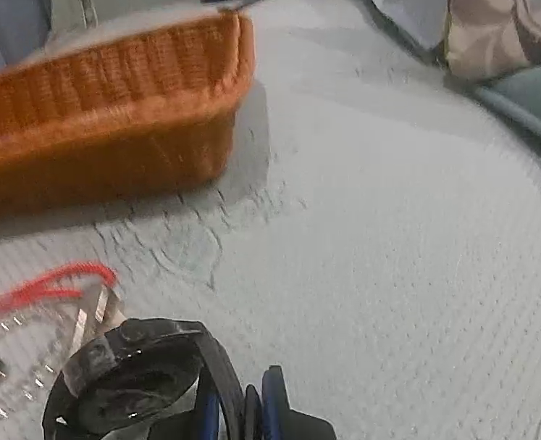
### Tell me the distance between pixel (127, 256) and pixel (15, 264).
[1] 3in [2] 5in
[1]

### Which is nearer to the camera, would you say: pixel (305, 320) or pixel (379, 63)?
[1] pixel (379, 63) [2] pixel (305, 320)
[2]

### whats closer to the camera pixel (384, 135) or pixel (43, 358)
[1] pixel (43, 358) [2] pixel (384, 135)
[1]

